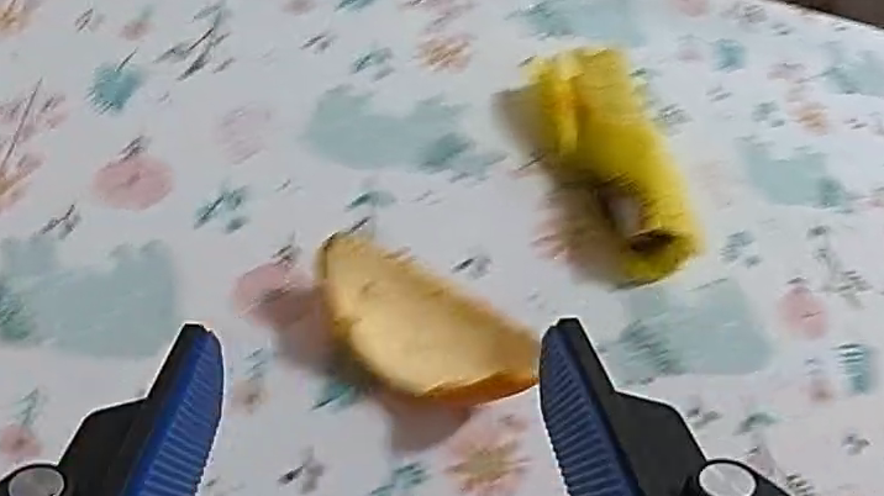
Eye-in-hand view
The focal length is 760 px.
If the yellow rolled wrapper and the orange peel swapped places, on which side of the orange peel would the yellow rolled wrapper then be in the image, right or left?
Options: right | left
left
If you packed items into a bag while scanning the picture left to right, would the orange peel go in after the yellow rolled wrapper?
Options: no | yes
no
